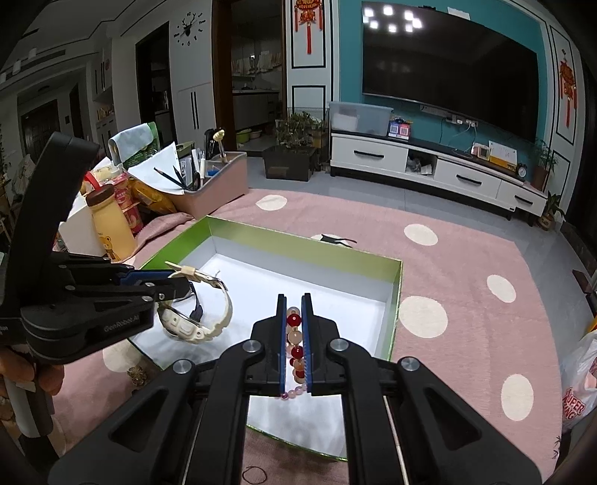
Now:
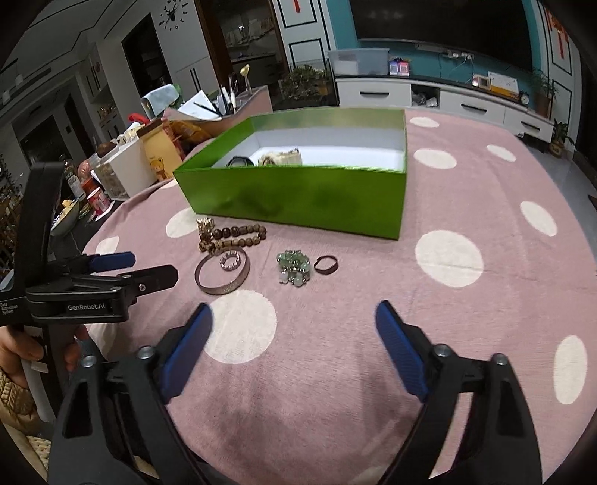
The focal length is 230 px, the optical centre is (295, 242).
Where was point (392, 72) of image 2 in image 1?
[391, 133]
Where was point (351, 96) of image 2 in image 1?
[344, 154]
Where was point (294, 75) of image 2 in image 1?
[290, 121]
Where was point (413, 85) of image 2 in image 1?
[410, 150]
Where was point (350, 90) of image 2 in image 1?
[344, 147]
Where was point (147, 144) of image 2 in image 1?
[97, 216]
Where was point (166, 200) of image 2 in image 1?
hidden
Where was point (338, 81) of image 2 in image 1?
[334, 136]
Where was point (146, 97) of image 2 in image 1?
[115, 138]
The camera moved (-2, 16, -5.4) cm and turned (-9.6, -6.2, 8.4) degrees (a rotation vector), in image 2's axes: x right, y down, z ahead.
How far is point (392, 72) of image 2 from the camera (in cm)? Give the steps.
Match in image 1: (391, 133)
Lens distortion: too large to triangulate
Depth ≈ 131.8 cm
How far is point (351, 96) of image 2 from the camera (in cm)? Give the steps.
Match in image 1: (344, 154)
Lens distortion: too large to triangulate
Depth ≈ 154.6 cm
